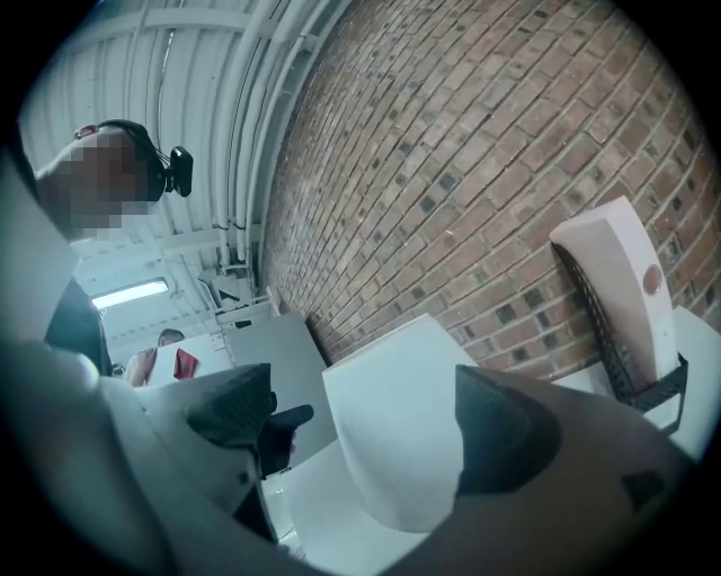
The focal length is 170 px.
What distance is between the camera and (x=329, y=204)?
711 millimetres

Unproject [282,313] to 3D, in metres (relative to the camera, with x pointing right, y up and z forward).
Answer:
(-0.815, -0.283, 1.692)

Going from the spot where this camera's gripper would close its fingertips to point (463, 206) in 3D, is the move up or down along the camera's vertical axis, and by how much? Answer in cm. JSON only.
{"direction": "up", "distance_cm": 24.5}

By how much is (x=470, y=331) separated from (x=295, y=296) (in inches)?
46.31

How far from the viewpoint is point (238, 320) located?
136.2 centimetres

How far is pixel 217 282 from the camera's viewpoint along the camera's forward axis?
1.768 m

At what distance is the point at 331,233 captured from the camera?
747 millimetres

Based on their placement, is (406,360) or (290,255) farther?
(290,255)

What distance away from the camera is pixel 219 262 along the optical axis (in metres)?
1.905

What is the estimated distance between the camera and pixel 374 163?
0.492 m

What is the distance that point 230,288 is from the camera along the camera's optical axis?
1953 millimetres

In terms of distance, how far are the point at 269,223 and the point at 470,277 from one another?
5.217ft

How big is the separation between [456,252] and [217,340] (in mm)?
1183

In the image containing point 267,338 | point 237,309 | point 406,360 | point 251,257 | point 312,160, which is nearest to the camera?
point 406,360

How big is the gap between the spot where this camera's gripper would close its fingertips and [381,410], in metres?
0.072

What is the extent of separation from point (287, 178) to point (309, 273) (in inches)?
26.13

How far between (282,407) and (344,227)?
36.99 inches

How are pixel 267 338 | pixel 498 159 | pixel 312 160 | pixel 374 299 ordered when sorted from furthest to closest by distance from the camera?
pixel 267 338 → pixel 312 160 → pixel 374 299 → pixel 498 159

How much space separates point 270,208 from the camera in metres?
1.311

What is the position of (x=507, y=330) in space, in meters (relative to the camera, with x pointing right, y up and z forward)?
(0.360, -0.107, 0.331)

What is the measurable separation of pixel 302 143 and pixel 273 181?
57.1 cm

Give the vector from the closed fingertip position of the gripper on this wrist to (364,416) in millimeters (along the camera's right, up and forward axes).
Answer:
(12, -74, 36)

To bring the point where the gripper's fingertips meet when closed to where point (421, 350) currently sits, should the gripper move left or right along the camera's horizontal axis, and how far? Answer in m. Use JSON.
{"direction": "right", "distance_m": 0.063}

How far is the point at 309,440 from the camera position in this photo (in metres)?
0.690

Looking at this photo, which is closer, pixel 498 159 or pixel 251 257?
pixel 498 159

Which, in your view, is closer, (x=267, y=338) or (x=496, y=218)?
(x=496, y=218)

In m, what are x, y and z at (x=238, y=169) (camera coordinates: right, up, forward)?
(-0.864, 0.838, 0.916)
